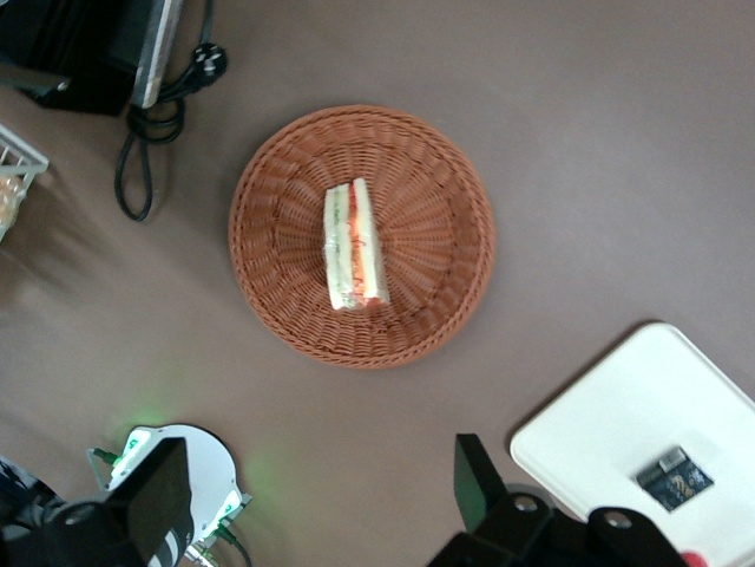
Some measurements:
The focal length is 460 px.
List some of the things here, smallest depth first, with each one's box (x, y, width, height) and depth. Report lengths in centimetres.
wrapped sandwich: [323, 178, 66, 133]; 45.2 cm
brown wicker basket: [229, 105, 265, 264]; 52.3 cm
white plastic lid: [511, 324, 244, 243]; 58.0 cm

